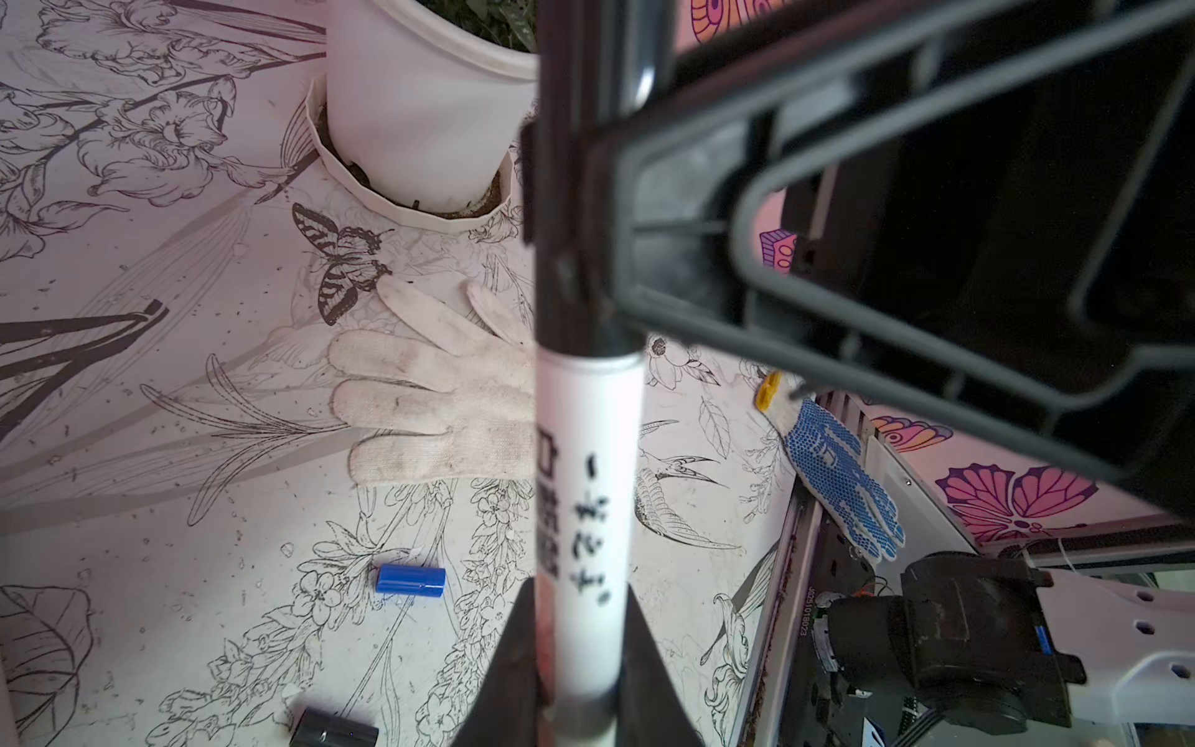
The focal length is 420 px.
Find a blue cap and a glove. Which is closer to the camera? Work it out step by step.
Blue cap: pixel (400, 579), depth ≈ 22.1 cm
Glove: pixel (450, 393), depth ≈ 28.2 cm
Compare the depths: 22.1 < 28.2
Closer to the camera: blue cap
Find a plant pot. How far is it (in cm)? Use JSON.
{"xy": [429, 91], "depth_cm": 25.2}
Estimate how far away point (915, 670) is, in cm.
26.9
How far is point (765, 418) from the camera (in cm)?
45.8
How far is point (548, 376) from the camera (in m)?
0.04
